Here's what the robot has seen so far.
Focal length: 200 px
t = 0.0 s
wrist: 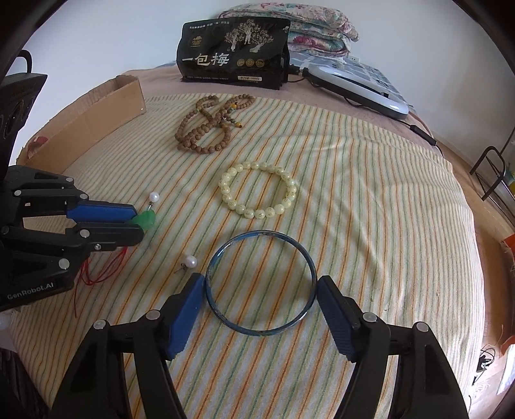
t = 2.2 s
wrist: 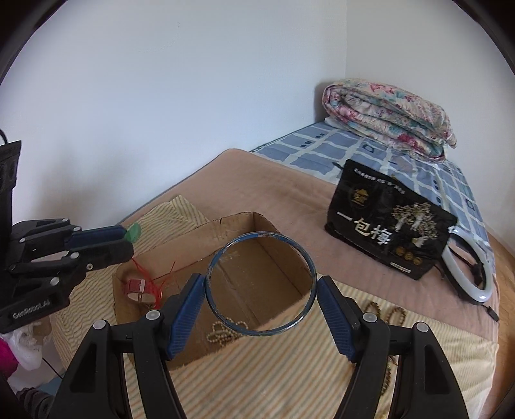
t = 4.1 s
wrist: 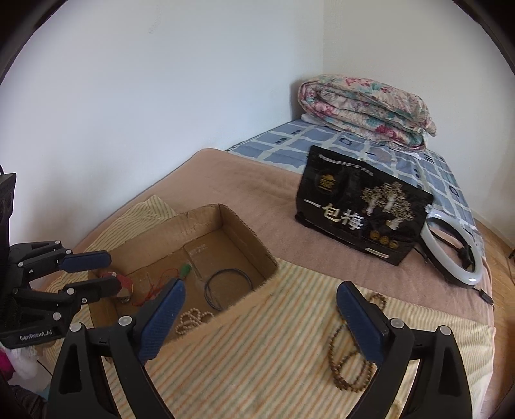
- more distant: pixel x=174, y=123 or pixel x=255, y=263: pixel x=174, y=123
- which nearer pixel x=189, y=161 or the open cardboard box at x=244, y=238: the open cardboard box at x=244, y=238
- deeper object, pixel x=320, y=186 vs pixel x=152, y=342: pixel x=320, y=186
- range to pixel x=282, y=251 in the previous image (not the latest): 29.5 cm
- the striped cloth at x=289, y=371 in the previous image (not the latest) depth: 20.4 cm
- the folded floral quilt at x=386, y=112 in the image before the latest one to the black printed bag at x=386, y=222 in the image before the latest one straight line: 78.8 cm
